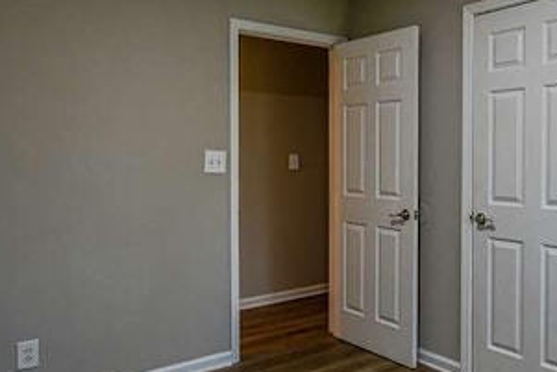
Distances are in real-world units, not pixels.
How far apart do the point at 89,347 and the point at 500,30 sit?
8.92ft

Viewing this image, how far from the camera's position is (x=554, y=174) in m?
2.39

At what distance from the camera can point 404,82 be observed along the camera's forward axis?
3118mm

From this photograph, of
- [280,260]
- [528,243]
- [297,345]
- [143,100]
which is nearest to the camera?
[528,243]

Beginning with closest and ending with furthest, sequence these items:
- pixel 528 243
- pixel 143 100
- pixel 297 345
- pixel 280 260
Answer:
pixel 528 243
pixel 143 100
pixel 297 345
pixel 280 260

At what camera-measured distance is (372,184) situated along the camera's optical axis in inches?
133

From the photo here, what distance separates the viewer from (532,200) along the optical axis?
2.51 meters

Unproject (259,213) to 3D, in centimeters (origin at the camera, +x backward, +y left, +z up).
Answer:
(-475, 13, -23)

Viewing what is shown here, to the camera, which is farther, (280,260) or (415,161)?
(280,260)

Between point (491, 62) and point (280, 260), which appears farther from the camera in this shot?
point (280, 260)

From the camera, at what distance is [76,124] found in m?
2.87

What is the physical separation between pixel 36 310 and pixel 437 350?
7.12ft

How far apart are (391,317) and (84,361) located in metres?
1.72

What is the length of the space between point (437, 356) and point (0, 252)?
2376 millimetres

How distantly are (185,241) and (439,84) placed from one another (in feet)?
5.77

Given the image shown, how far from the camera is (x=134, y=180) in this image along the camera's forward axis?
3.04 metres

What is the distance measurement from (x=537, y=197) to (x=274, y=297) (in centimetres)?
282

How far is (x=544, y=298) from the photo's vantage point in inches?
97.4

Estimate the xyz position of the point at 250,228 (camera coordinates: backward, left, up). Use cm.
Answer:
(-471, 20, -36)

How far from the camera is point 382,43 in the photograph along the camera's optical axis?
324 cm

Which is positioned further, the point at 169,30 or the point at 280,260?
the point at 280,260

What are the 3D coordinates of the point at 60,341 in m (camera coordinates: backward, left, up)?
(-2.91, 1.06, -0.77)

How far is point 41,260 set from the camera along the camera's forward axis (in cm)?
284
